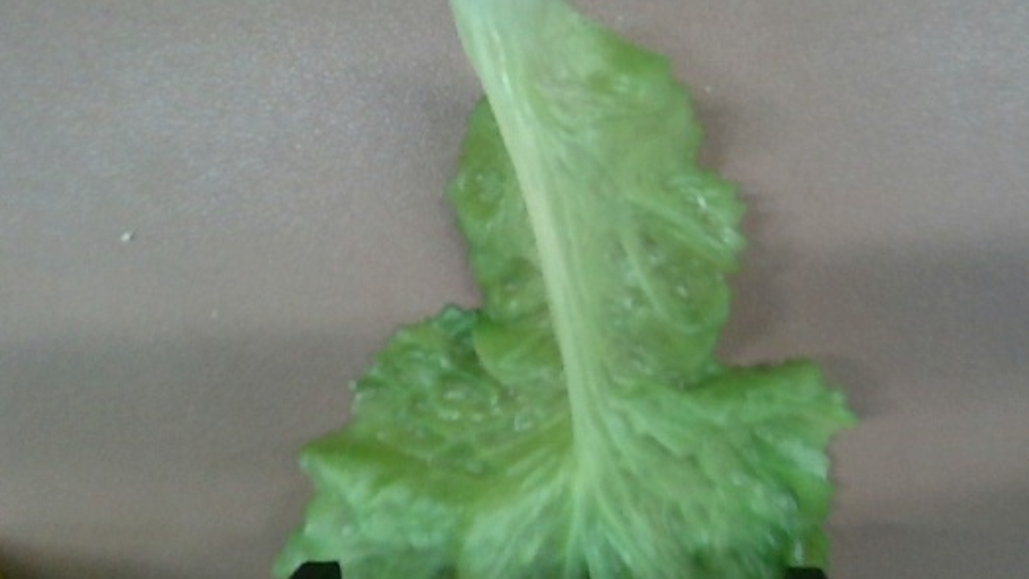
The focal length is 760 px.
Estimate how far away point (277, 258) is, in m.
0.17
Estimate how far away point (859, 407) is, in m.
0.17
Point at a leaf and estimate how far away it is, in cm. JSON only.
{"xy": [576, 481], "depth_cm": 14.8}
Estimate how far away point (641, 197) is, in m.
0.14
